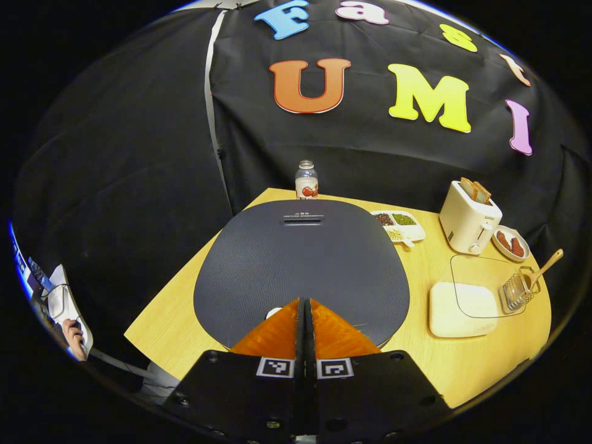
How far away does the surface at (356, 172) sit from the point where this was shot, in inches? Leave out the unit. 25.8
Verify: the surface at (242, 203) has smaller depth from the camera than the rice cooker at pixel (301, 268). no
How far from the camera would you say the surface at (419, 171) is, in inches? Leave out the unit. 22.6
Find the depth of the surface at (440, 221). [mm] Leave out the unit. 491
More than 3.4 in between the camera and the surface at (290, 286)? yes
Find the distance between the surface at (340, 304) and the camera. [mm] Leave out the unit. 137
